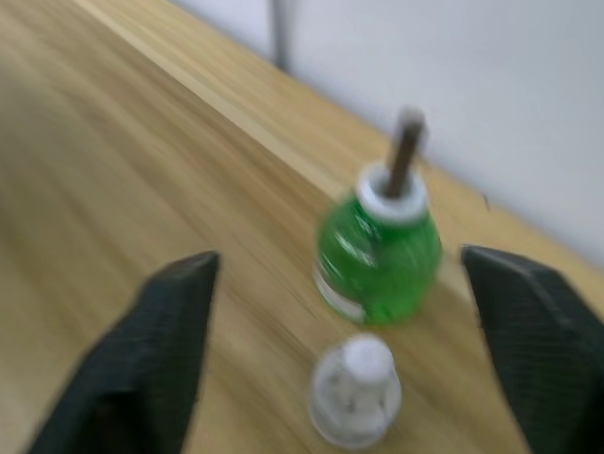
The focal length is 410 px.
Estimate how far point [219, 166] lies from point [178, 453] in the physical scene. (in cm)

Approximately 18.9 cm

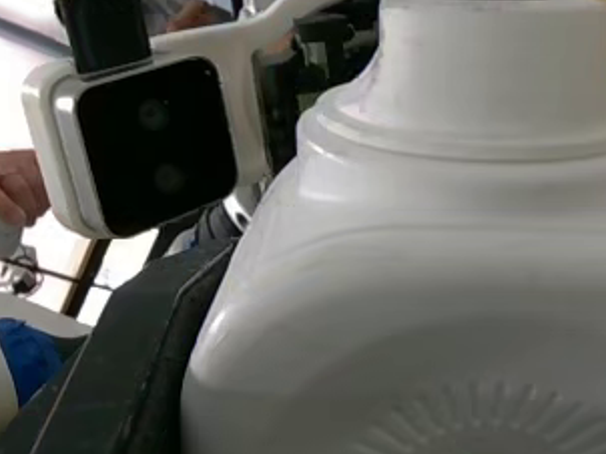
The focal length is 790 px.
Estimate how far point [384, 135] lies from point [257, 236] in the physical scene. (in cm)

Approximately 1.6 cm

